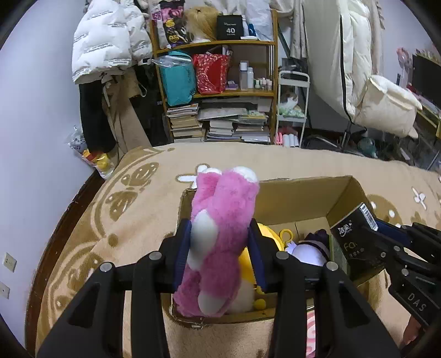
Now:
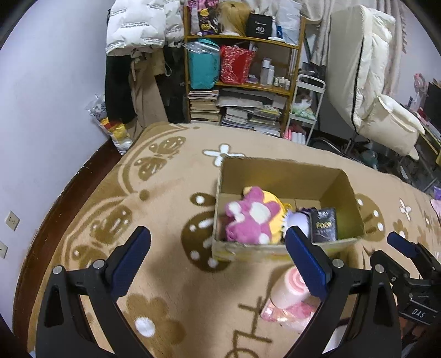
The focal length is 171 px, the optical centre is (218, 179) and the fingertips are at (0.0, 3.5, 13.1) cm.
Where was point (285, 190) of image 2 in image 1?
[280, 216]
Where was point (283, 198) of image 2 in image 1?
[279, 224]
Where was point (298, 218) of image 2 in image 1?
[304, 254]
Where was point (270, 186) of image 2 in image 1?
[258, 214]
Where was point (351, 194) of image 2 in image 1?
[366, 202]
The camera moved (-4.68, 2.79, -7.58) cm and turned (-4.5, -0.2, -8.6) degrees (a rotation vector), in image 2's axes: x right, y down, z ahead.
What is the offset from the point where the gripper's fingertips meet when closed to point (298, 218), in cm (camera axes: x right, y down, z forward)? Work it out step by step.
In image 1: (304, 254)
Lens distortion: too large to triangulate
Estimated depth: about 26.8 cm
Right of the camera: about 13.9 cm
Down from the camera: about 6.8 cm
From the fingertips = (right, down, depth) - fingertips = (13.9, 6.8, 26.8) - (0.0, 3.5, 13.1) = (13.9, 3.3, 13.7) cm
Between the fingers? no
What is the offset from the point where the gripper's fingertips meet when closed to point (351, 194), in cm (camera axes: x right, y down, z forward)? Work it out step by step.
In image 1: (366, 202)
Lens distortion: too large to triangulate
Estimated depth: about 23.8 cm
Right of the camera: about 24.1 cm
Down from the camera: about 2.6 cm
From the fingertips = (right, down, depth) - fingertips = (24.1, 2.6, 23.8) - (0.0, 3.5, 13.1) = (24.1, -0.9, 10.7) cm
Between the fingers? no
